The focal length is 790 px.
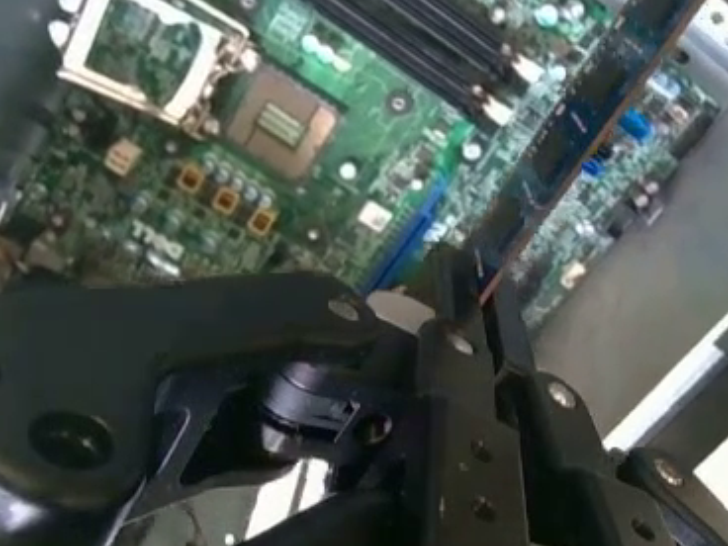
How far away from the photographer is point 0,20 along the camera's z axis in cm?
28.4

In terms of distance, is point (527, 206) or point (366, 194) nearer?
point (527, 206)

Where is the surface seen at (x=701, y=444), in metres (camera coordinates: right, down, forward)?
(0.101, 0.051, 0.224)

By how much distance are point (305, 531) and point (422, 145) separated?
292 mm

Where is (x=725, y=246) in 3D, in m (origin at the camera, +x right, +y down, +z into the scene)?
(0.134, -0.010, 0.281)

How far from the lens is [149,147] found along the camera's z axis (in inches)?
14.54

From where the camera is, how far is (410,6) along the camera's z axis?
327 millimetres

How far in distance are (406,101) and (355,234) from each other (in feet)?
0.223

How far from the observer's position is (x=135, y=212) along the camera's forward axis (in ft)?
1.259

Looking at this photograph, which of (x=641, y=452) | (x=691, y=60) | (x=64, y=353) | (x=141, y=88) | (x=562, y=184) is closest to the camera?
(x=64, y=353)

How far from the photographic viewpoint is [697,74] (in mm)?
335

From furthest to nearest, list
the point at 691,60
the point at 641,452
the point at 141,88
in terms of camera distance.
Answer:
the point at 141,88 > the point at 691,60 > the point at 641,452

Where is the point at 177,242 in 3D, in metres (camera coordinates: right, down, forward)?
(-0.089, -0.014, 0.389)

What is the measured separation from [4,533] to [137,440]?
1.3 centimetres

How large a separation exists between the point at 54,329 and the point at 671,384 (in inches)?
7.41

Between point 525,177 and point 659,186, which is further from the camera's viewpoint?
point 659,186

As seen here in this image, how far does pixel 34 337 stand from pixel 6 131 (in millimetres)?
303

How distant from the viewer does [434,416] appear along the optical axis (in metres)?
0.094

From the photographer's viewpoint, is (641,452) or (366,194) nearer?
(641,452)

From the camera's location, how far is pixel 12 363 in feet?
0.251

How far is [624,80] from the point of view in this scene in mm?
136

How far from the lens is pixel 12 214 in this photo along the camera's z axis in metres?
0.387

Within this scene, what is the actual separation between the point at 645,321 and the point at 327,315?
228 mm
